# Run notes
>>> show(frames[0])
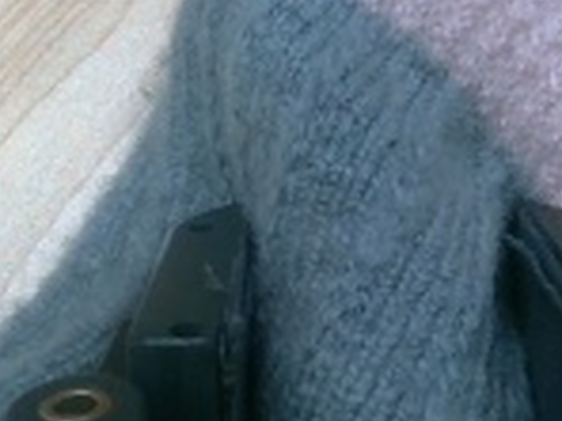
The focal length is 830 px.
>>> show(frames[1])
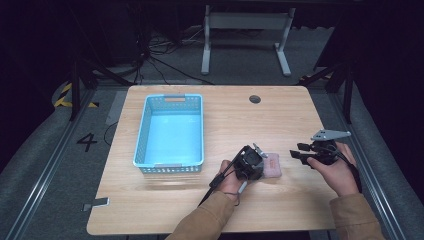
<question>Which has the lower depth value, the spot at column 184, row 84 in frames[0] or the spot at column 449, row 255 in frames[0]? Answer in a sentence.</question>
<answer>Between the spot at column 184, row 84 in frames[0] and the spot at column 449, row 255 in frames[0], the one closer to the camera is the spot at column 449, row 255 in frames[0].</answer>
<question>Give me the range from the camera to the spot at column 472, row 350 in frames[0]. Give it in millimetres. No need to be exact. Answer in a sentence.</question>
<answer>The spot at column 472, row 350 in frames[0] lies at roughly 86 mm from the camera.</answer>
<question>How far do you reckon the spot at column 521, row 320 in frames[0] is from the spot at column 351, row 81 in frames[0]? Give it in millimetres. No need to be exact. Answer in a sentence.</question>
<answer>distance from the spot at column 521, row 320 in frames[0] to the spot at column 351, row 81 in frames[0] is roughly 35 mm</answer>
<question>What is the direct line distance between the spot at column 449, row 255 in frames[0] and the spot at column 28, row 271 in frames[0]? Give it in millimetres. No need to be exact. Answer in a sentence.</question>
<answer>The 3D distance between the spot at column 449, row 255 in frames[0] and the spot at column 28, row 271 in frames[0] comes to 65 mm.</answer>
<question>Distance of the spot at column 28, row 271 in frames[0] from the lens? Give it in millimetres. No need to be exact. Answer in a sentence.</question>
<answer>The depth of the spot at column 28, row 271 in frames[0] is 123 mm.</answer>
